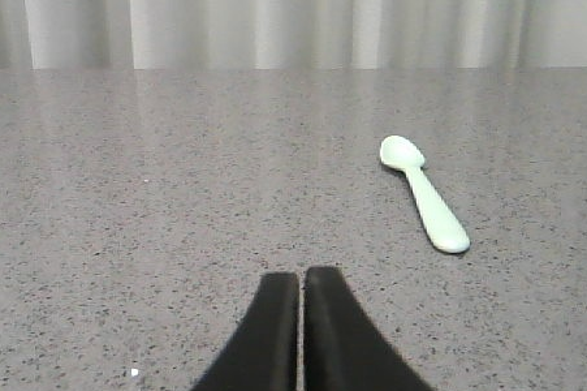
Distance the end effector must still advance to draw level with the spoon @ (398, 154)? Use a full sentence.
The fingertips would draw level with the spoon @ (398, 154) after a forward move of 35 centimeters.
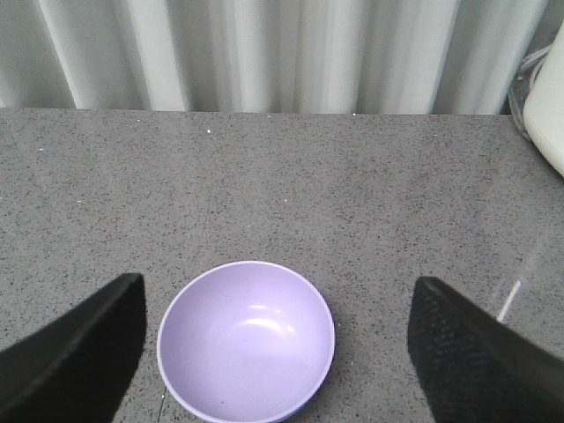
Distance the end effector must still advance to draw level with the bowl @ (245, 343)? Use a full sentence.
The fingertips would draw level with the bowl @ (245, 343) after a forward move of 21 centimeters.
